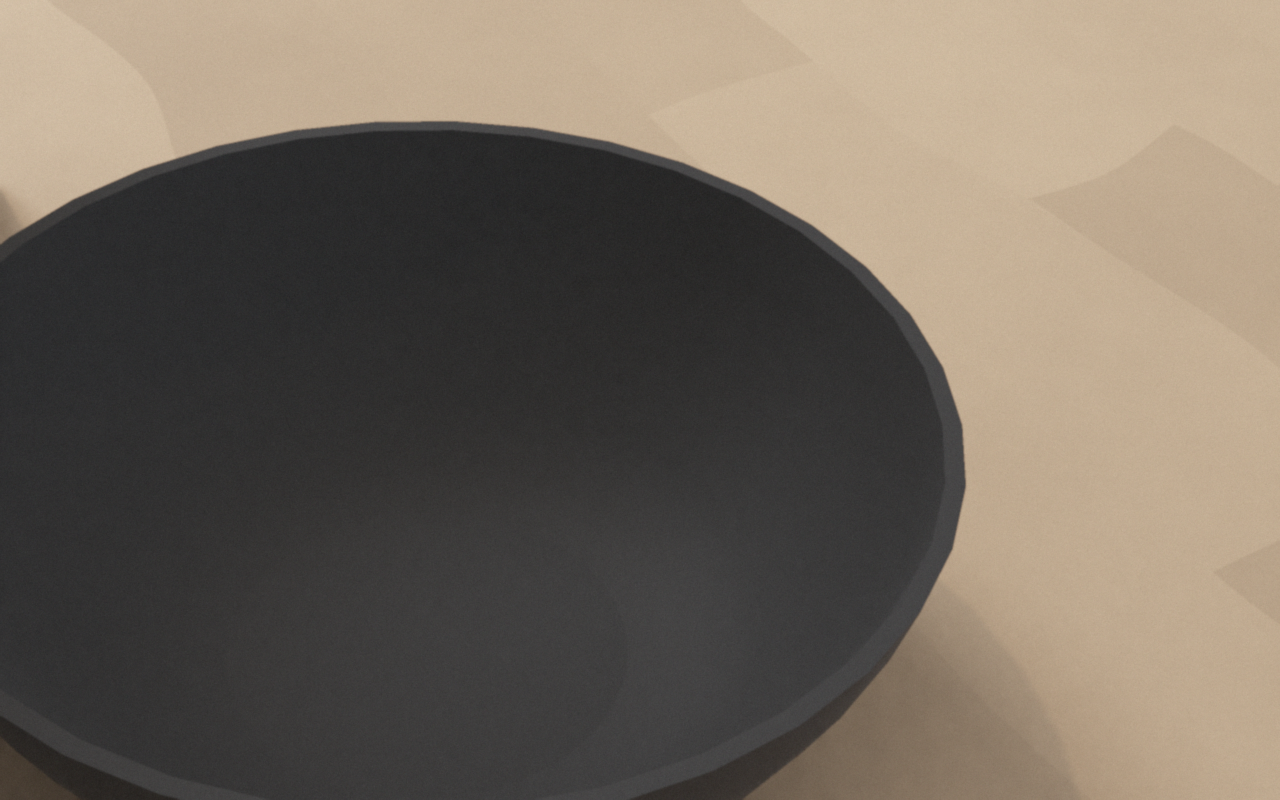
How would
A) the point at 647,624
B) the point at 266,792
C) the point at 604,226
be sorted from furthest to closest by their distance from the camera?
the point at 604,226 > the point at 647,624 > the point at 266,792

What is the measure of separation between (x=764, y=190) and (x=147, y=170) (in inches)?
5.85

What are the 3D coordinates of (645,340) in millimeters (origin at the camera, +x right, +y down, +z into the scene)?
(1, -10, 385)

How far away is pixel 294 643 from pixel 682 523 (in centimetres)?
6.8

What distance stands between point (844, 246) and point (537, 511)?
0.356 ft

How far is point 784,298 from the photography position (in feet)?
1.21

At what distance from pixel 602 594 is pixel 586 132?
0.489 ft

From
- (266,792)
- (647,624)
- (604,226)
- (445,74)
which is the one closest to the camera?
(266,792)

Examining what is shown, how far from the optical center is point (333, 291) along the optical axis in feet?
1.27

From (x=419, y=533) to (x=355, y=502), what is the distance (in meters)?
0.01

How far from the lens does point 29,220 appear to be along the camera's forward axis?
44.8 cm

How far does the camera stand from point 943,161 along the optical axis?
0.48 metres

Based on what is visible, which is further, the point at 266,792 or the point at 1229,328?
the point at 1229,328

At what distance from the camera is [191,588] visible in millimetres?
360

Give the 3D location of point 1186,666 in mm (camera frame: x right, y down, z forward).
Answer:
(90, 44, 366)

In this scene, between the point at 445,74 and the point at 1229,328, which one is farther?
the point at 445,74

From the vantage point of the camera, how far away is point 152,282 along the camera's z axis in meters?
0.37

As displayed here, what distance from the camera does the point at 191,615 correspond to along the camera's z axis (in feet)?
1.17

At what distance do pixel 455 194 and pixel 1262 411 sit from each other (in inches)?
6.24

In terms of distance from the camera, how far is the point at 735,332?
37.6cm

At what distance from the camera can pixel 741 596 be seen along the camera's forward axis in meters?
0.36

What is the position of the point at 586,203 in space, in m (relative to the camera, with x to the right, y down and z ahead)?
(-0.009, -0.034, 0.385)

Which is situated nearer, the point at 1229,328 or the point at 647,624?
the point at 647,624
